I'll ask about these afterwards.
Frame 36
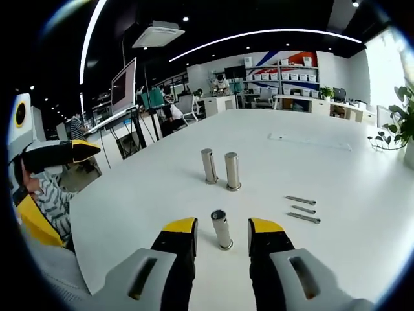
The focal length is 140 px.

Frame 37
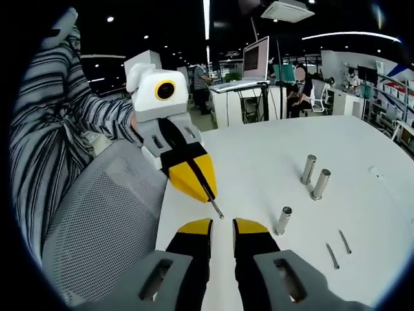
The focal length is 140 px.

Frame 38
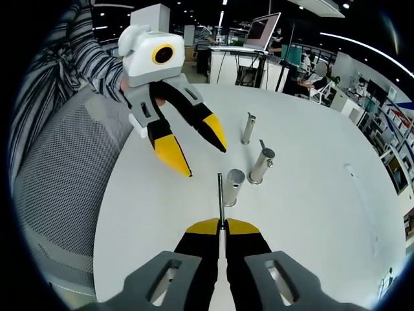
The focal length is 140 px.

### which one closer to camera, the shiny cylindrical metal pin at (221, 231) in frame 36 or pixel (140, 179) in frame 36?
The shiny cylindrical metal pin at (221, 231) in frame 36

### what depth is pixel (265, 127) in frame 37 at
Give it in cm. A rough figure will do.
52 centimetres

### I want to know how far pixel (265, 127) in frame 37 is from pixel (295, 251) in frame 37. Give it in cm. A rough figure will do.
47 centimetres

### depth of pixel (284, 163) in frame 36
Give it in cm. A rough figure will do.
28 centimetres

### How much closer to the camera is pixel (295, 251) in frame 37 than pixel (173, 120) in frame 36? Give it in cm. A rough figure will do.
210 centimetres

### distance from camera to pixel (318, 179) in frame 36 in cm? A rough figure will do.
21 centimetres

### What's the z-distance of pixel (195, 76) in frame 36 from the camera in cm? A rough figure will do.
510 centimetres

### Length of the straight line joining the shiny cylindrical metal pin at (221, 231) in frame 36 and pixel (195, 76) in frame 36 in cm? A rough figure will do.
620 centimetres

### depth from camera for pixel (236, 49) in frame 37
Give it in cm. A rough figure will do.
351 centimetres

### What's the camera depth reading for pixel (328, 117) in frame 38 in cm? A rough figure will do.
47 centimetres

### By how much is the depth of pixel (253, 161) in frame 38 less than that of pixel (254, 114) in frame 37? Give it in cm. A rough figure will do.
221 centimetres

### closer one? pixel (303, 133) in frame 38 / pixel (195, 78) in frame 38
Pixel (303, 133) in frame 38

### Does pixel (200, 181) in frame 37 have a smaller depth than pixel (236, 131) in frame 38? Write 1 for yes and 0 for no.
1

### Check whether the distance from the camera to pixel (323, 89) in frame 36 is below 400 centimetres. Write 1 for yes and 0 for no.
1

